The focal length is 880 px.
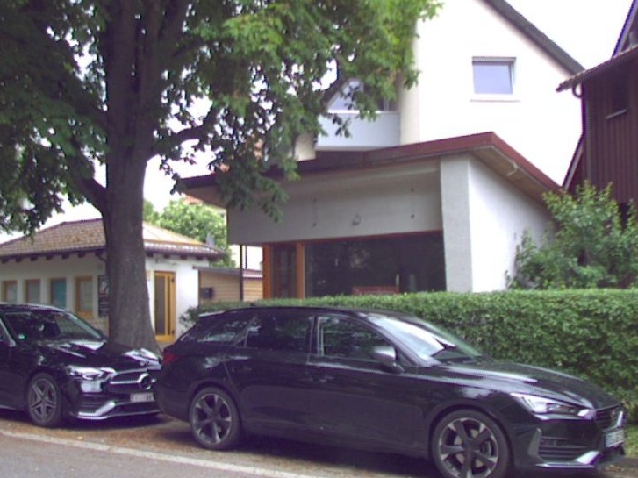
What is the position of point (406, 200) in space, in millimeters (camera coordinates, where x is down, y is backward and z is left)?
(-680, -16727, -1577)

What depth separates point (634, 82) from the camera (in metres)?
16.8

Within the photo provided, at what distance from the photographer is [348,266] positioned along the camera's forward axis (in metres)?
22.9

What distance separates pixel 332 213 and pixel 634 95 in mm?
5770

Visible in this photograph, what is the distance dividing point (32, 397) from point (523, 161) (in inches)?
397

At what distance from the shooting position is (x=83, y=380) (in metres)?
9.78

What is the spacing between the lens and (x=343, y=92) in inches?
503

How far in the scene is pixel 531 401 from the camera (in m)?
7.08

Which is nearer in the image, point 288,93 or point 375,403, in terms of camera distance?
point 375,403

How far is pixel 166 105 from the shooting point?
41.6ft

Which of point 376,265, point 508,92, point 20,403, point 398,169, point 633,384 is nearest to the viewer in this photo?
point 633,384

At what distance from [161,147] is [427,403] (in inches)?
259

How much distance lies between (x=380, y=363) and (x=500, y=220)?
8.03 metres

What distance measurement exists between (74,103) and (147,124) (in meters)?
1.14

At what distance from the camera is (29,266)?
1026 inches

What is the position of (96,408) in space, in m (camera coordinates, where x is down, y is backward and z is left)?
(1.85, -9.56, 2.50)

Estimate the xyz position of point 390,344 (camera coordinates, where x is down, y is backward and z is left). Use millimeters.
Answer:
(1067, -9211, -706)

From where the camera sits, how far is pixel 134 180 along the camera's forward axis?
527 inches

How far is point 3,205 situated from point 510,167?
1087 cm

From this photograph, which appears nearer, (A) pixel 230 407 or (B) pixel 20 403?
(A) pixel 230 407

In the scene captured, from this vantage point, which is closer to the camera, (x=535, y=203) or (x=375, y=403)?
(x=375, y=403)

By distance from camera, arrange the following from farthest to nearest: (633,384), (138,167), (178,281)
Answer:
(178,281) > (138,167) > (633,384)

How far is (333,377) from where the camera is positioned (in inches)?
305
